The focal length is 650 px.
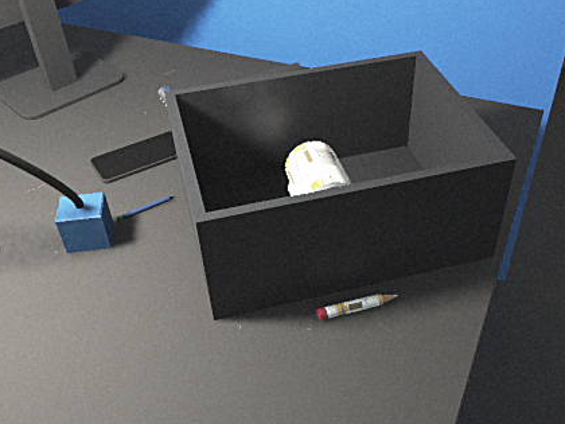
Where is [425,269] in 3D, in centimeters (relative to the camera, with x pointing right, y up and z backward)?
(19.8, -8.0, -89.0)

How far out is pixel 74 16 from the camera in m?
1.861

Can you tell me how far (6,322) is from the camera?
86.6cm

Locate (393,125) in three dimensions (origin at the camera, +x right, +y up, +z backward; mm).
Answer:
(185, 143, -1085)

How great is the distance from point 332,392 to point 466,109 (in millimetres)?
422

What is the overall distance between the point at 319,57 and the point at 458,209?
0.872 m

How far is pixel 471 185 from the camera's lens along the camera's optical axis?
0.809m

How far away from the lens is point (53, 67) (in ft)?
4.196

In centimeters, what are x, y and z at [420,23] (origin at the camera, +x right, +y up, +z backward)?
(30.4, 41.4, -144.5)

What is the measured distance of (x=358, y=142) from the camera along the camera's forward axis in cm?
108.8

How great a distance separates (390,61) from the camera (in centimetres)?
100.6

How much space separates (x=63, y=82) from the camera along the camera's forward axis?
130.8 cm

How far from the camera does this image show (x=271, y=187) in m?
1.049

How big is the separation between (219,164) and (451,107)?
14.51 inches

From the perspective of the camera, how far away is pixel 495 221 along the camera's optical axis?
2.832 feet
